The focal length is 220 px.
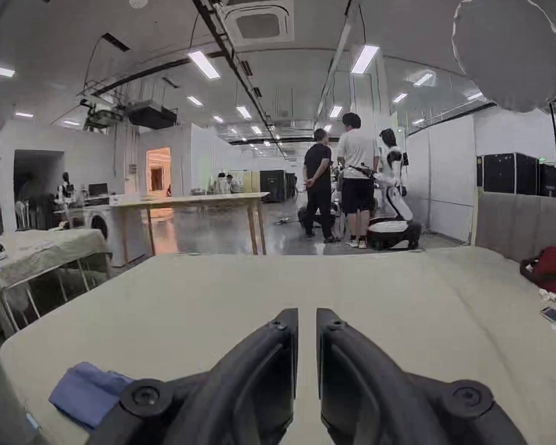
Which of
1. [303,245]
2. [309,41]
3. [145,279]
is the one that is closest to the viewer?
[145,279]

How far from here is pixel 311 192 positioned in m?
2.89

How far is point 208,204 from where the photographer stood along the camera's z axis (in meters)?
1.92

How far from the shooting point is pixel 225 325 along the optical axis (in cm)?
55.7

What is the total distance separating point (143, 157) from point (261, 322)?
827.3 centimetres

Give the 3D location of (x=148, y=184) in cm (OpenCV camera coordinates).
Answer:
(-467.4, -132.4, 684.3)

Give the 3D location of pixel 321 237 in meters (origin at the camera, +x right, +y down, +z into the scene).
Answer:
(0.658, 0.231, 3.231)

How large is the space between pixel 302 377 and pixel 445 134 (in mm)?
3448

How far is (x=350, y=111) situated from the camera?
5698 millimetres

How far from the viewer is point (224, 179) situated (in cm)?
627.5

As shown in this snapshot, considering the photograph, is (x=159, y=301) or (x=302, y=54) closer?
(x=159, y=301)

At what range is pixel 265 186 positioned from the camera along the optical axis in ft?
25.63

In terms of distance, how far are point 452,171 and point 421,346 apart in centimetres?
299.8

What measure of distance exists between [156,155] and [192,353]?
802.1 cm

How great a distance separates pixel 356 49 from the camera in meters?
4.62

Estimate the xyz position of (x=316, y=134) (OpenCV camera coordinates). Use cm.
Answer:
(53.1, -127.7, 292.4)

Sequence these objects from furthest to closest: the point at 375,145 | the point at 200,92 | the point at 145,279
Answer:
the point at 200,92, the point at 375,145, the point at 145,279

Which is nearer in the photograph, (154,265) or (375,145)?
(154,265)

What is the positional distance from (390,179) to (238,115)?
6734 millimetres

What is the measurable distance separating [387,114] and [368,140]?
4072 millimetres

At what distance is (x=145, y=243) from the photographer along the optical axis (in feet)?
8.67

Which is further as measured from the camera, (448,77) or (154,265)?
(448,77)

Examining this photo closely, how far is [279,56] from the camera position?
5.36 meters
